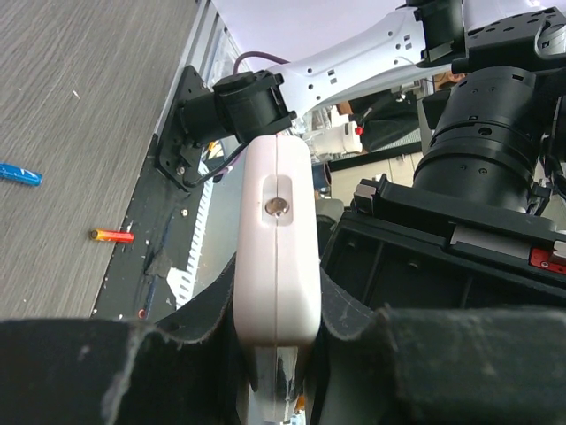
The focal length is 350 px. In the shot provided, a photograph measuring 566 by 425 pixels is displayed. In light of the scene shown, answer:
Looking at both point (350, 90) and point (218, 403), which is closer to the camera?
point (218, 403)

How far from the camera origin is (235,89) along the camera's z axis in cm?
40.9

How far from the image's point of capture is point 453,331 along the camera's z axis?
0.032 meters

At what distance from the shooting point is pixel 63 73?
1.047 feet

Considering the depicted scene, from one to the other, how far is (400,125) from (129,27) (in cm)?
123.1

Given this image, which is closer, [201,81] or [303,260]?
[303,260]

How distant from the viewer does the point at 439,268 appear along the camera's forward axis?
148mm

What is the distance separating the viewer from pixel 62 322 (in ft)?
0.107

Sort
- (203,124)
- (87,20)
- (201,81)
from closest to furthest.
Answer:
1. (87,20)
2. (203,124)
3. (201,81)

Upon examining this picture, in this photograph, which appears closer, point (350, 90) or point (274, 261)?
point (274, 261)

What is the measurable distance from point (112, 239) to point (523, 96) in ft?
1.105

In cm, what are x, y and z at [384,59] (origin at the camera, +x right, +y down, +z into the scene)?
(12.4, -19.1, 42.6)

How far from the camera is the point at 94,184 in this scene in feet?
1.082

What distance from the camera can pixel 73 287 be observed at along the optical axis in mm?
291

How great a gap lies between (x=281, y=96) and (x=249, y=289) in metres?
0.386

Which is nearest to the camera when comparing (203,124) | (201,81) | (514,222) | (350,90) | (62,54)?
(514,222)

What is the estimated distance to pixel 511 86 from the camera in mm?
189

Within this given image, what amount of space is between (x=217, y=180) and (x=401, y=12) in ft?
1.090

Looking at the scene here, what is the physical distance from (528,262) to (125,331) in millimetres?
150

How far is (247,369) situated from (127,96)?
15.49 inches

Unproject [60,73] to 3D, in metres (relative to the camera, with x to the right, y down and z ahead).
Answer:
(-0.207, -0.130, 0.317)

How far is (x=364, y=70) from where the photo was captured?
1.403 feet

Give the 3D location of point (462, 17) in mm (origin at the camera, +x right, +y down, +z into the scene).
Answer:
(214, -236, 411)
